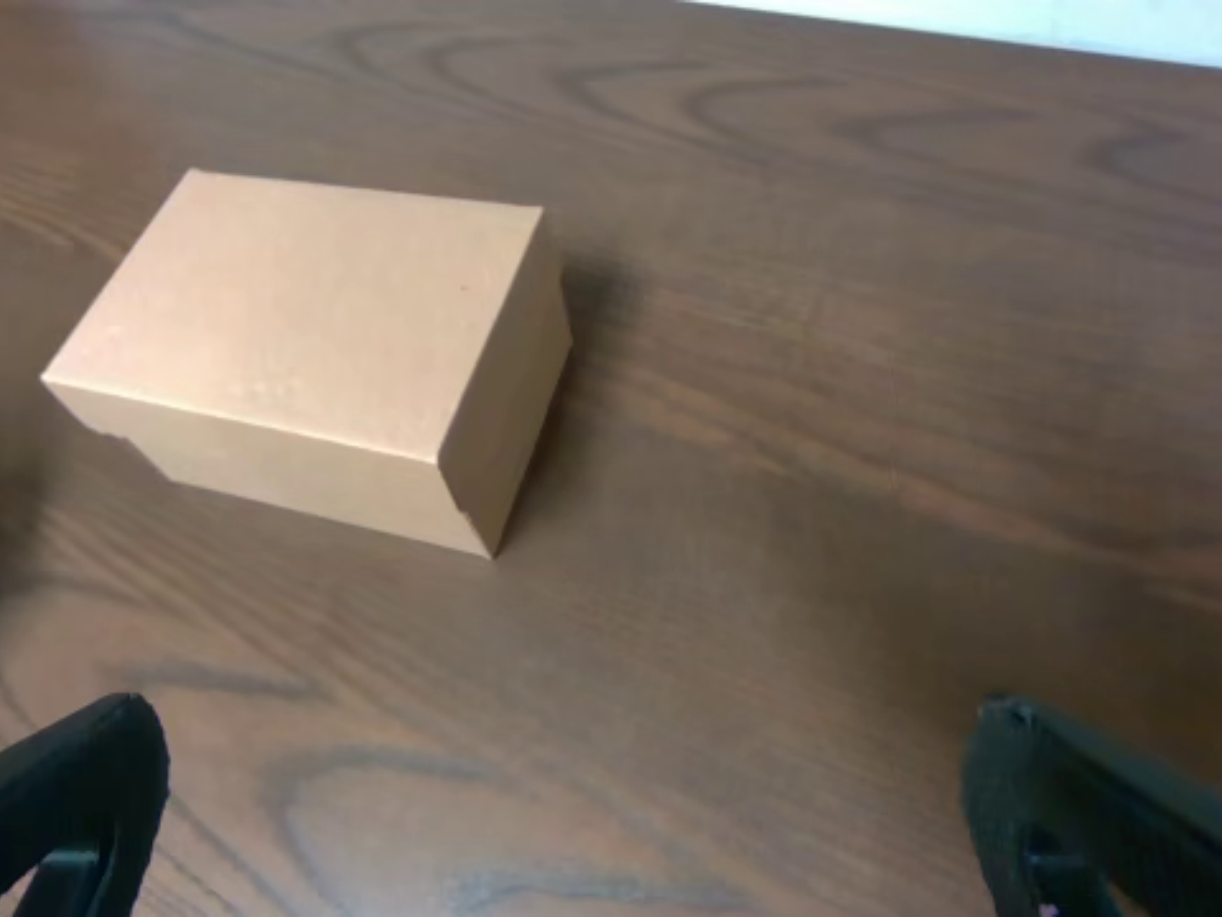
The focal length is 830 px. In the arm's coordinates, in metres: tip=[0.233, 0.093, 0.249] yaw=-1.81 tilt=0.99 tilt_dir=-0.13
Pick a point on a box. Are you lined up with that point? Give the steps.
Box: at (316, 347)
Where the gripper would land if lowered vertically: (669, 902)
Gap right in the picture ≈ -0.126 m
Gap up in the picture ≈ 0.198 m
Picture right, in the arm's axes = (cos(yaw), sin(yaw)) = (cos(-1.81), sin(-1.81)) = (-0.237, -0.972)
Picture up, in the arm's axes = (-sin(yaw), cos(yaw)) = (0.972, -0.237)
Move = gap right * picture right + gap up * picture up = -0.126 * (-0.237, -0.972) + 0.198 * (0.972, -0.237) = (0.222, 0.076) m
Target = tip + move = (0.233, 0.093) + (0.222, 0.076) = (0.455, 0.169) m
Length of the move = sqrt(0.222^2 + 0.076^2) = 0.235 m
Lined up (within 0.02 m)? 0.235 >= 0.02, so no
